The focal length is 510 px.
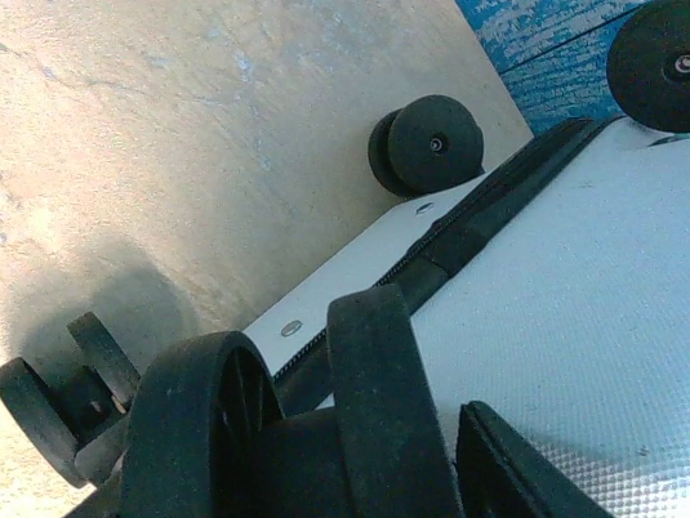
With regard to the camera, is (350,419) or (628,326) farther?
(628,326)

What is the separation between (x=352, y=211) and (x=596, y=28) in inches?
8.78

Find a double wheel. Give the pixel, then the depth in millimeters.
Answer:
[443,143], 305 millimeters

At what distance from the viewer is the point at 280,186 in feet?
0.955

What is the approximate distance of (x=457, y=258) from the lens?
20.4cm

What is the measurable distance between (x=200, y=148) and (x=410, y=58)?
171 mm

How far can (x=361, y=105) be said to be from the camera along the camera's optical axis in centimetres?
32.7

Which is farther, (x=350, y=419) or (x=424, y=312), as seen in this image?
(x=424, y=312)

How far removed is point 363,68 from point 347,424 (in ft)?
0.985

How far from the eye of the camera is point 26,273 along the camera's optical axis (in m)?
0.218

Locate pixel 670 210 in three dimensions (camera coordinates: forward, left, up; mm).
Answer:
(168, -107, 16)

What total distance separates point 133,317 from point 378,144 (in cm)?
17.6

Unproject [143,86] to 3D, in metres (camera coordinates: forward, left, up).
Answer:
(0.251, 0.102, 0.087)

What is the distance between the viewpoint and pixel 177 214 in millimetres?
257

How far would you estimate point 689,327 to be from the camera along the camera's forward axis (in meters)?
0.122

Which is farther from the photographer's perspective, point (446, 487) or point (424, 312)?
point (424, 312)

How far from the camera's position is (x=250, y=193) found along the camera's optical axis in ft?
0.920

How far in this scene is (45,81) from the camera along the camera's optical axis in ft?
0.742
